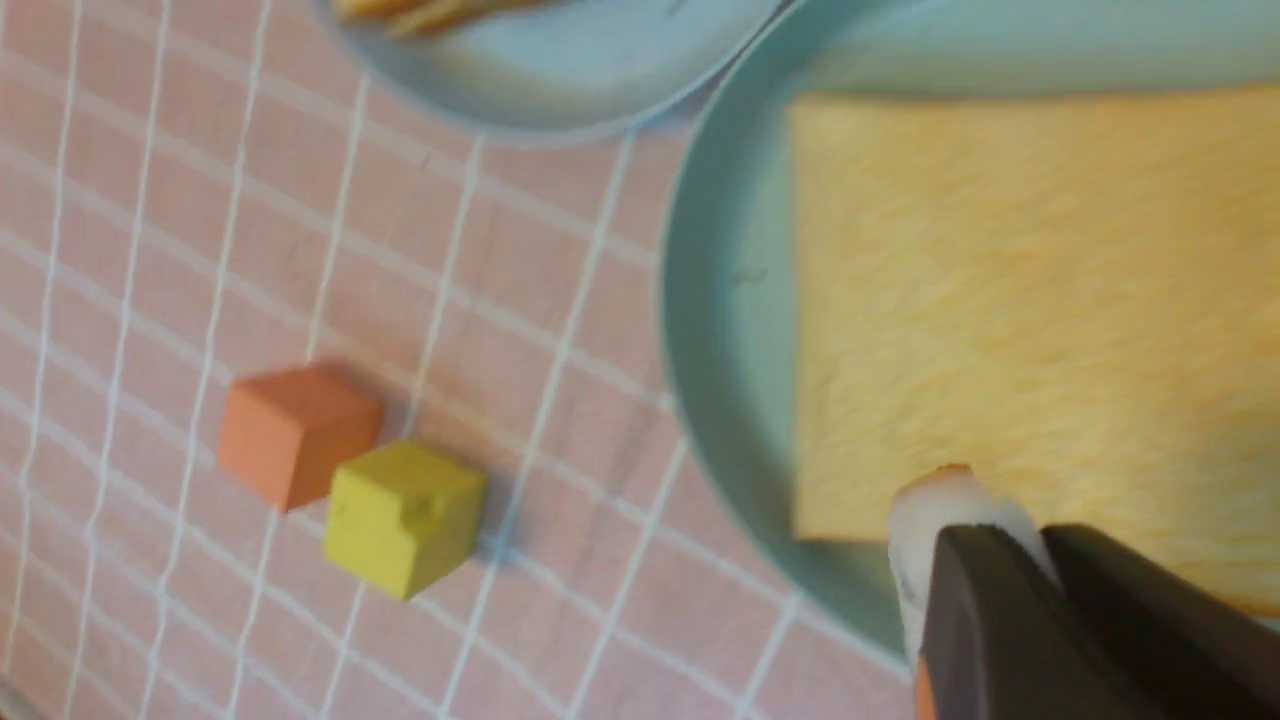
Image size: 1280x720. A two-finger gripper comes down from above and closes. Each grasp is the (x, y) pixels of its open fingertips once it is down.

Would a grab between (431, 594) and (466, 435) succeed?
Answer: Yes

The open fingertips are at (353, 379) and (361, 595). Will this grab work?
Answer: No

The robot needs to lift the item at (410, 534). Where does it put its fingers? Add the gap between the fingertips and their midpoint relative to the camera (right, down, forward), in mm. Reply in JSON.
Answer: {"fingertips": [[427, 392], [432, 617]], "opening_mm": 82, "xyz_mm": [-79, 46, 314]}

